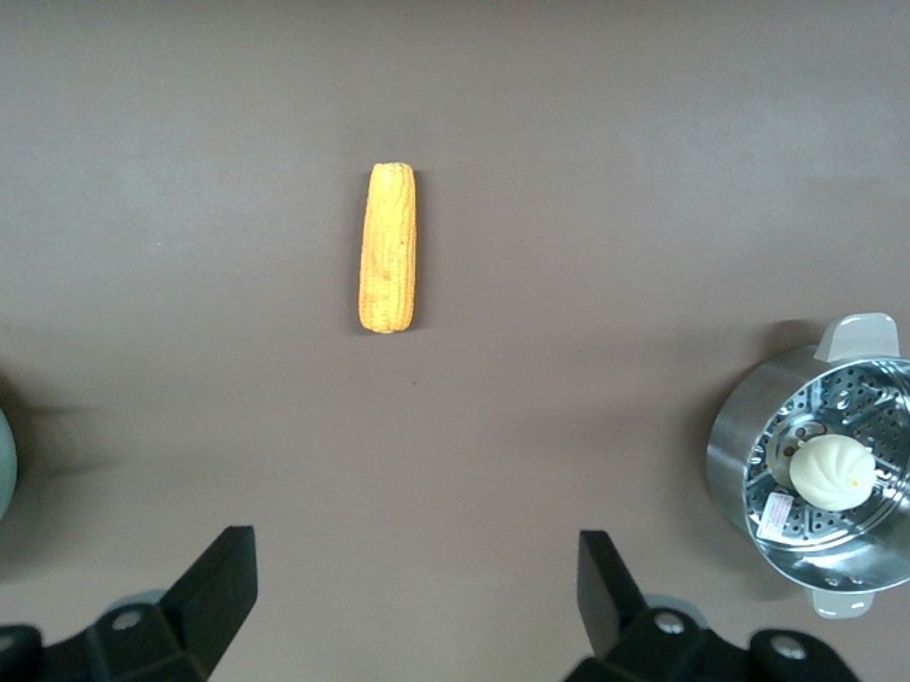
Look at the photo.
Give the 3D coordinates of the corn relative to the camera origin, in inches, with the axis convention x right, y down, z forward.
(-2.4, -4.2, 19.4)

